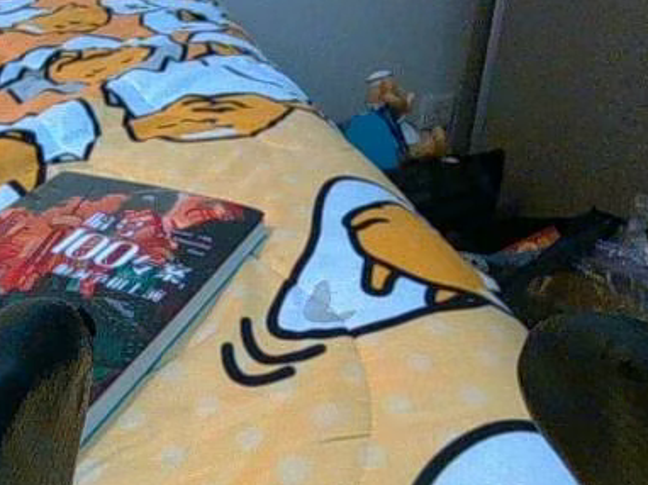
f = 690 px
the point at (104, 384) depth value (centimetres) ... 26.3
the point at (469, 302) depth (centimetres) ... 34.3
measured distance the point at (326, 126) to the point at (282, 380) (centimetres) ... 33.0
closest to lens, the point at (326, 126) or the point at (282, 380) ... point at (282, 380)
